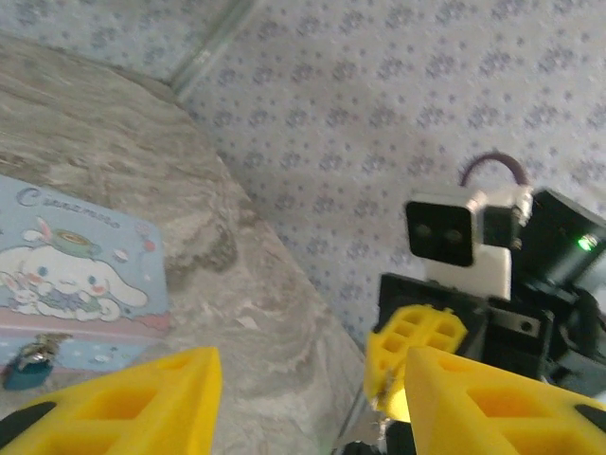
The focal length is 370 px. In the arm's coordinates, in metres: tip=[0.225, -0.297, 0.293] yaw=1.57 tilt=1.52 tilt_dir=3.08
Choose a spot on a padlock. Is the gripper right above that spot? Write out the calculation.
Padlock: at (26, 368)
Where the gripper would land: below the image
Gap right in the image ≈ -0.044 m
Gap up in the image ≈ 0.117 m
Image right, in the arm's axes = (cos(yaw), sin(yaw)) = (cos(1.57), sin(1.57)) = (0.001, 1.000)
Image up, in the arm's axes = (-sin(yaw), cos(yaw)) = (-1.000, 0.001)
Move = gap right · image right + gap up · image up = -0.044 · (0.001, 1.000) + 0.117 · (-1.000, 0.001) = (-0.117, -0.044) m
Target = tip + move = (0.225, -0.297) + (-0.117, -0.044) = (0.108, -0.341) m
Distance to move = √((-0.117)² + (-0.044)²) = 0.125 m
Lined up (within 0.02 m)? 0.125 ≥ 0.02, so no
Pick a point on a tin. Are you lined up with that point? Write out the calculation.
Tin: at (86, 270)
Where the gripper would land: below the image
Gap right in the image ≈ -0.057 m
Gap up in the image ≈ 0.175 m
Image right, in the arm's axes = (cos(yaw), sin(yaw)) = (cos(1.57), sin(1.57)) = (0.001, 1.000)
Image up, in the arm's axes = (-sin(yaw), cos(yaw)) = (-1.000, 0.001)
Move = gap right · image right + gap up · image up = -0.057 · (0.001, 1.000) + 0.175 · (-1.000, 0.001) = (-0.175, -0.057) m
Target = tip + move = (0.225, -0.297) + (-0.175, -0.057) = (0.050, -0.354) m
Distance to move = √((-0.175)² + (-0.057)²) = 0.184 m
Lined up (within 0.02 m)? 0.184 ≥ 0.02, so no
